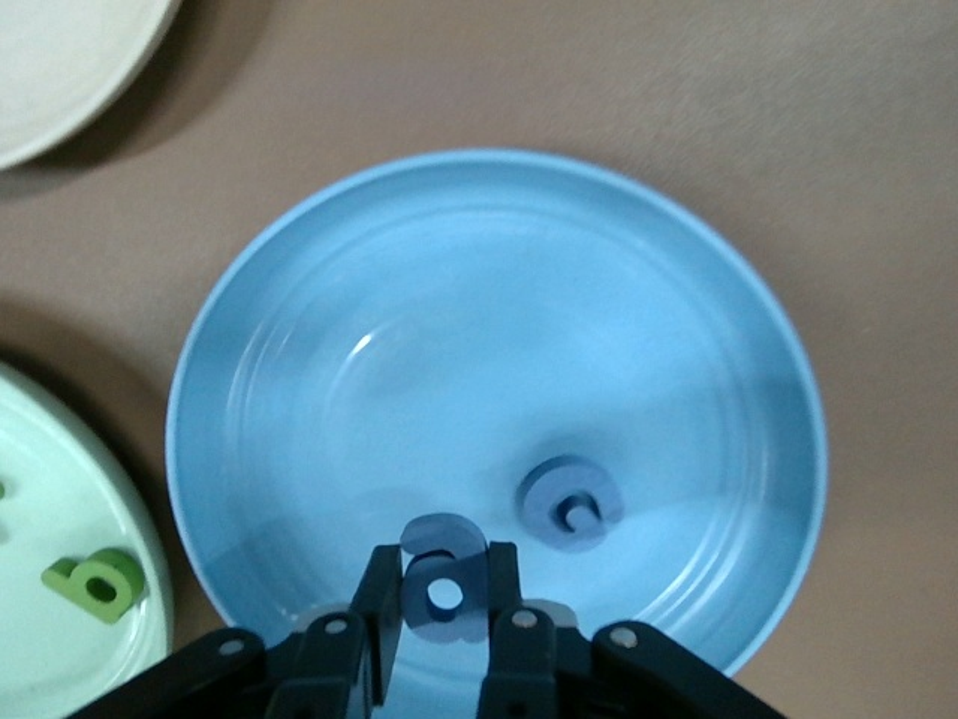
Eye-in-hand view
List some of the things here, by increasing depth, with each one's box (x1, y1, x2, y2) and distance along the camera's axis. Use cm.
1. white plate: [0, 0, 180, 169], 17.6 cm
2. blue plate: [168, 150, 826, 718], 18.6 cm
3. light green plate: [0, 364, 172, 719], 21.2 cm
4. green plastic piece: [42, 548, 145, 625], 21.8 cm

